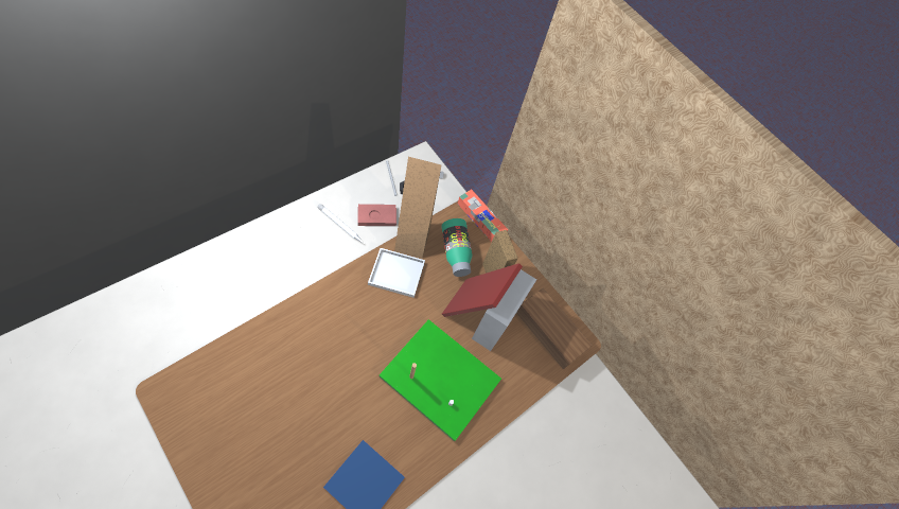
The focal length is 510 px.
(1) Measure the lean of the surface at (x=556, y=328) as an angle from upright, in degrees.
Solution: 90
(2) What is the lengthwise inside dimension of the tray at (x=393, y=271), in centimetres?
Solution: 7.4
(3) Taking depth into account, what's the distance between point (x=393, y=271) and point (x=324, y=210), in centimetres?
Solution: 16.6
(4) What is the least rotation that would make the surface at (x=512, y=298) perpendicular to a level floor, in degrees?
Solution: 90
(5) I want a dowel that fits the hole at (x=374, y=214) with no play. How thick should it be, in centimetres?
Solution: 1.9
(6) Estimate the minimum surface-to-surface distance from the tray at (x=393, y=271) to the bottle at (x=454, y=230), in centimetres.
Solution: 3.7
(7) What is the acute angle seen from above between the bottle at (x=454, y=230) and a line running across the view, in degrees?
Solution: 82
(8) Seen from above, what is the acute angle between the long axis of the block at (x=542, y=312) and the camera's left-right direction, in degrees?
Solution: 53
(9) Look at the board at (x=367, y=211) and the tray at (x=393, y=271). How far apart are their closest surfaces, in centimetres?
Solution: 5.0
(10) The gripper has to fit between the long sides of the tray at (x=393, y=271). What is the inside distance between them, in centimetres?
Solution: 6.3
